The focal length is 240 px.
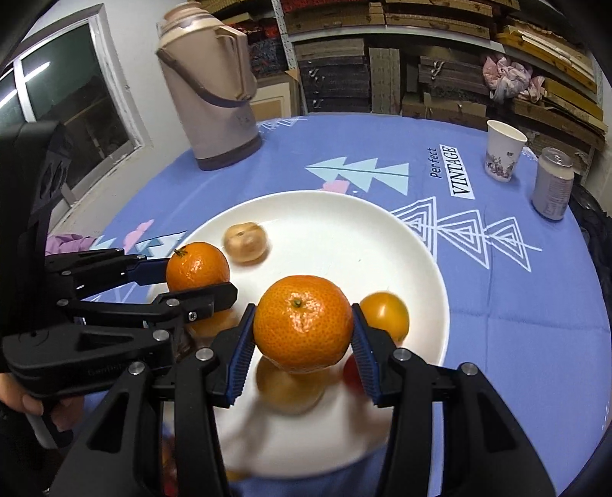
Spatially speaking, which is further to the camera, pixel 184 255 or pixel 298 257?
pixel 298 257

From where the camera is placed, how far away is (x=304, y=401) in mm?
119

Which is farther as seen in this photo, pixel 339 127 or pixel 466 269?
pixel 339 127

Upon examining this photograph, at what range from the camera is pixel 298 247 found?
0.24 m

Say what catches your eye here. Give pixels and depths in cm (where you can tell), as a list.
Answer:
- paper cup (503, 150)
- pale fruit (289, 386): 11.8 cm
- can (555, 183)

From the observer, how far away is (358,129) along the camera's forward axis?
43.5 cm

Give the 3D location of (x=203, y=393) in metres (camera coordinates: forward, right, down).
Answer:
(0.054, -0.028, 0.040)

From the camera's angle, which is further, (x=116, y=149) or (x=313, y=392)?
(x=116, y=149)

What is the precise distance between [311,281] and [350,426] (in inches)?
4.05

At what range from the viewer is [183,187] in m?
0.42

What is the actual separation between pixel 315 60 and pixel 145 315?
140.7 centimetres

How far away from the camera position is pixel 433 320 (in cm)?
13.9

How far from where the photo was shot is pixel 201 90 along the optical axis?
1.005 ft

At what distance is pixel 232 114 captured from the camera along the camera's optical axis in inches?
14.89

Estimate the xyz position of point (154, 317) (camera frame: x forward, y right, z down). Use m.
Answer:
(0.088, -0.067, 0.030)

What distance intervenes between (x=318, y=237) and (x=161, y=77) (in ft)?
5.08

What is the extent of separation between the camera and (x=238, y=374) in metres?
0.07

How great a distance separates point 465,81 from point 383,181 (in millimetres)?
1071
